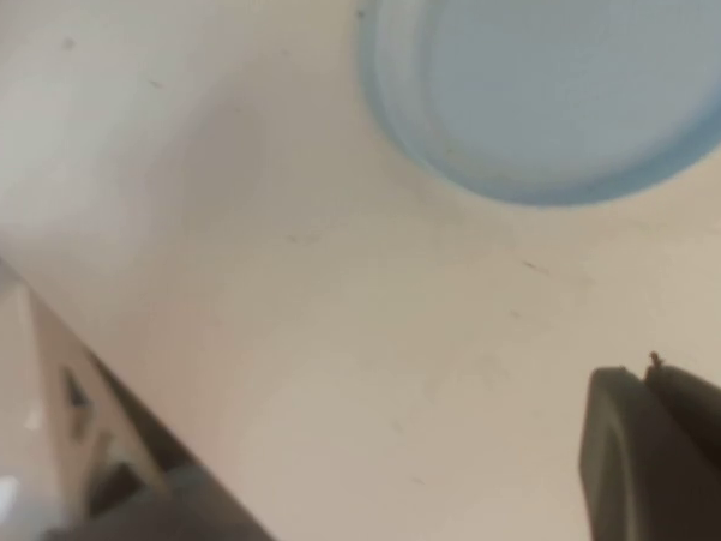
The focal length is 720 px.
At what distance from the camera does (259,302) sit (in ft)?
1.309

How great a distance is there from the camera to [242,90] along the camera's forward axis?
423 mm

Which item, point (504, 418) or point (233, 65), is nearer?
point (504, 418)

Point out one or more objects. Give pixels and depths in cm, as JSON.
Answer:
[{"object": "plate", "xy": [574, 82], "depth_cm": 34.4}]

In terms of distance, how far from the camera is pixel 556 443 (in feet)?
1.089

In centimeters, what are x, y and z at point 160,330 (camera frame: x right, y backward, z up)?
(-11.6, -42.0, -3.5)

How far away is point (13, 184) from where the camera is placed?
1.568ft

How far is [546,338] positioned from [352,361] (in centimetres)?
9.9

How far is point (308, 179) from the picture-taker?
1.309 feet

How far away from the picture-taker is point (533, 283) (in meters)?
0.346

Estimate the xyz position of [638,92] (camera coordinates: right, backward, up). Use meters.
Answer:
(0.126, -0.333, 0.081)

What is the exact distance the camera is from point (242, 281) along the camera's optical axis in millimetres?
405

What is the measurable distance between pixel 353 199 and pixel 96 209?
0.171 m

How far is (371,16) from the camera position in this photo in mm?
396

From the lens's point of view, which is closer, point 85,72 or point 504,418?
point 504,418

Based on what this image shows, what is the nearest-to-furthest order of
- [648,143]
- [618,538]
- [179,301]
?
1. [618,538]
2. [648,143]
3. [179,301]

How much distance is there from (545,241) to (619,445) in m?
0.262

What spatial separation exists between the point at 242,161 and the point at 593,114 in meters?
0.192
